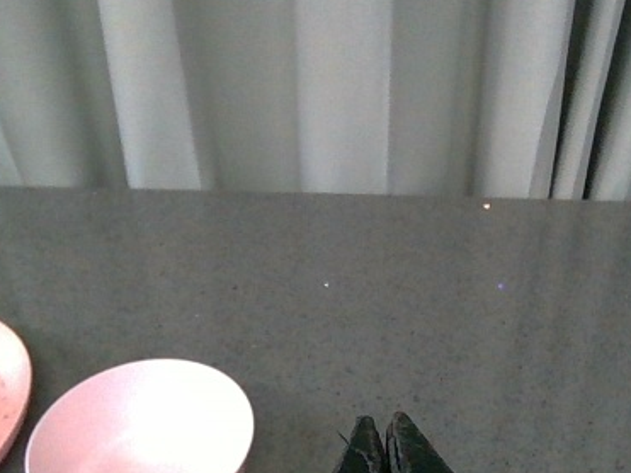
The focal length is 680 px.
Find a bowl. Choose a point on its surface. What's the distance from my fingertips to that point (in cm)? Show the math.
Where the fingertips would meet: at (382, 434), depth ≈ 10.0 cm
Bowl: at (136, 453), depth ≈ 40.7 cm
Forward = object depth − fingertip depth = 40.7 − 10.0 = 30.7 cm
Right of the fingertips ≈ -12.3 cm
Down from the fingertips ≈ 8.1 cm
Straight-line distance = √(forward² + right² + down²) = √(30.7² + (-12.3)² + 8.1²) = 34.0 cm
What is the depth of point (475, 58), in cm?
63.6
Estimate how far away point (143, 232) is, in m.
0.65
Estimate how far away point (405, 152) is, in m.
0.68
